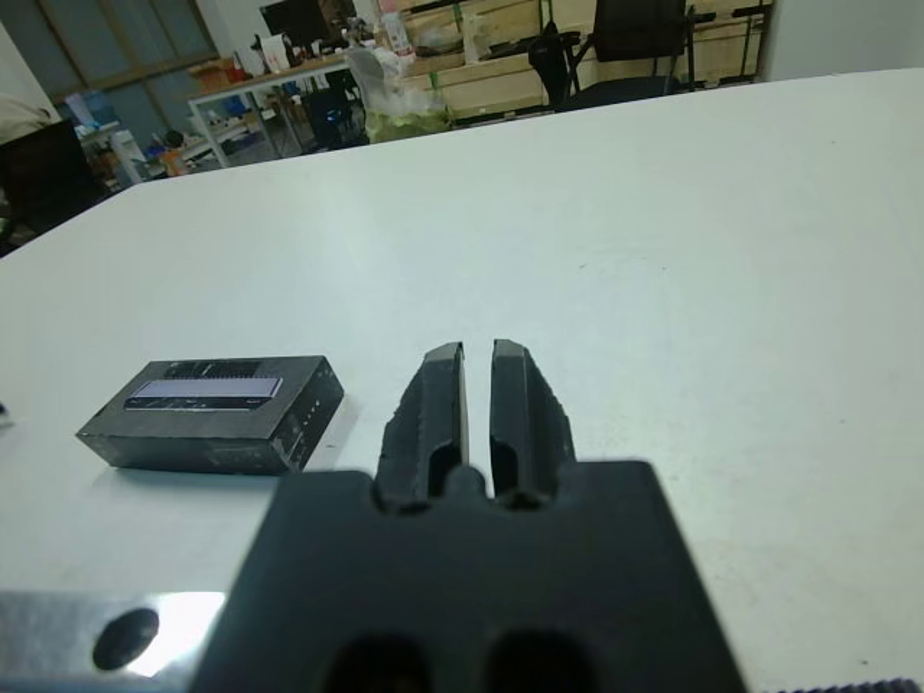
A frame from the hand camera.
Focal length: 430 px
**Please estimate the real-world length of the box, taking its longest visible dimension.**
12.4 cm

